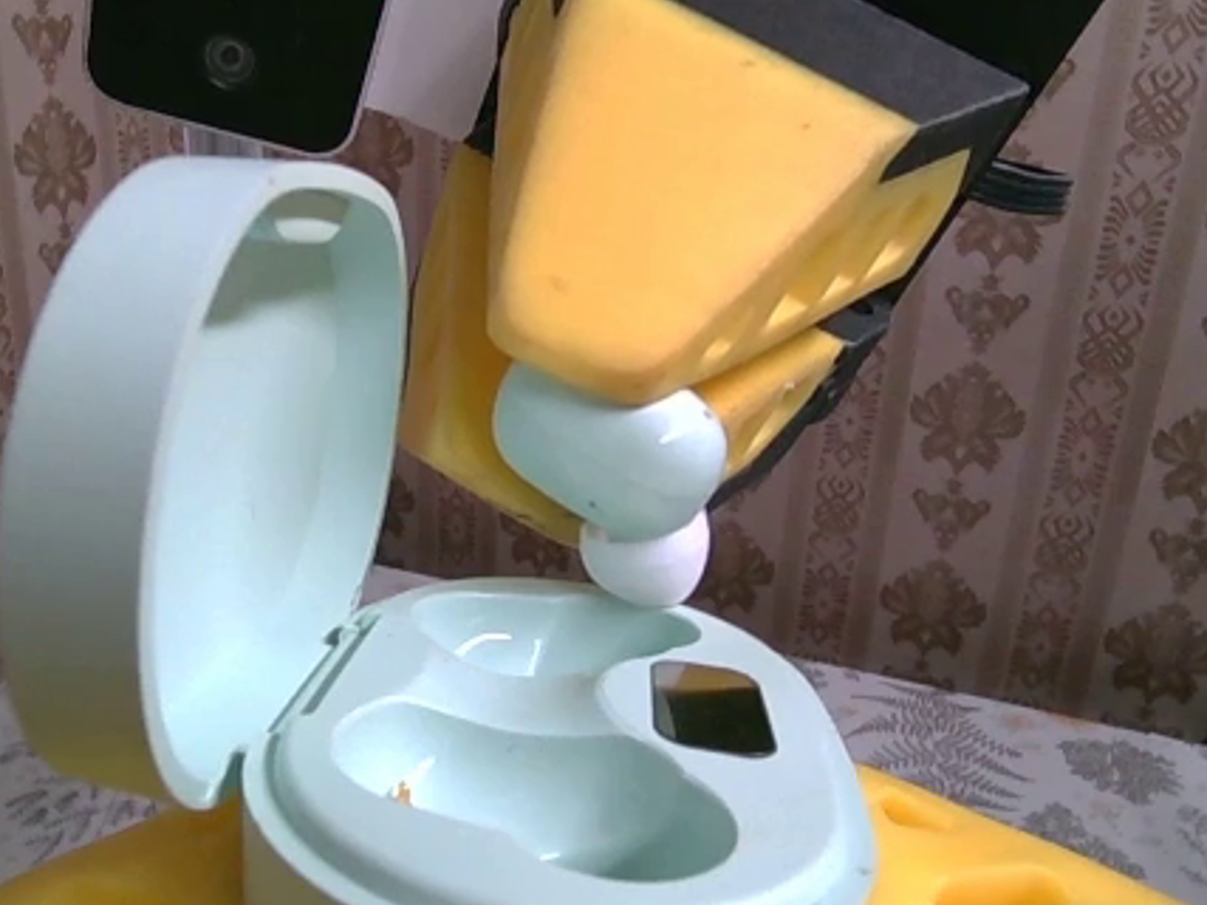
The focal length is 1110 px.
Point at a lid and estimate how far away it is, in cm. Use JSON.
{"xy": [213, 380], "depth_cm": 8.0}
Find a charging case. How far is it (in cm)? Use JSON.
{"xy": [552, 897], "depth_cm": 5.4}
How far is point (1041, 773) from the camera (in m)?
0.610
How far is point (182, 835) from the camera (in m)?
0.074
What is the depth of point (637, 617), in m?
0.101
